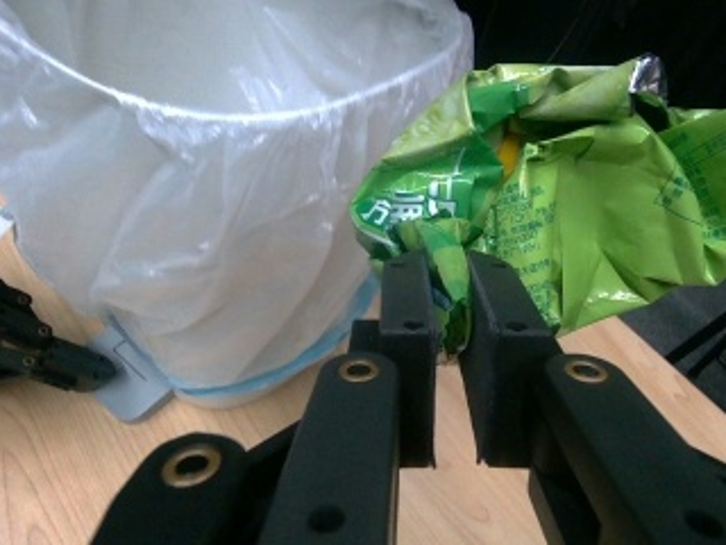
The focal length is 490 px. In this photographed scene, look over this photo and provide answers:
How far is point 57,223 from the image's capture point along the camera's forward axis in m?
0.20

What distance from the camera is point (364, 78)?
1.035 ft

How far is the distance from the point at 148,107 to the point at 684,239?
0.15m

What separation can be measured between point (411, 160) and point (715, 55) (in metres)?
2.15

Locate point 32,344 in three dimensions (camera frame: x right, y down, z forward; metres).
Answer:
(-0.192, 0.042, 0.299)

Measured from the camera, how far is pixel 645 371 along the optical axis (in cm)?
43.6

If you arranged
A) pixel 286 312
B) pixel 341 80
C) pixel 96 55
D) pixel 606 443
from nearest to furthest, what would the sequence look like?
pixel 606 443, pixel 286 312, pixel 96 55, pixel 341 80

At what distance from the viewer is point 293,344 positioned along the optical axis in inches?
10.92

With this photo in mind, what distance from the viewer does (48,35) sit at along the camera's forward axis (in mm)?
248

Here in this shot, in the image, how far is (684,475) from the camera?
5.0 centimetres

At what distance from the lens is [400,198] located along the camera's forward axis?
0.400ft

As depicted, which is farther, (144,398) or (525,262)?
(144,398)

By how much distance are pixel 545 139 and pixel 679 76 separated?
217.8 cm

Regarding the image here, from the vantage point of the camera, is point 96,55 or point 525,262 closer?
point 525,262

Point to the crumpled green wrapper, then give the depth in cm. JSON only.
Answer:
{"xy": [595, 205], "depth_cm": 12.0}

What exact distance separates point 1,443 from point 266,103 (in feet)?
0.89

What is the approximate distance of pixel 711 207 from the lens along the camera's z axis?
0.12 metres

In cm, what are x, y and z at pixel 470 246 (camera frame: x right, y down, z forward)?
(2.7, -0.6, 12.0)
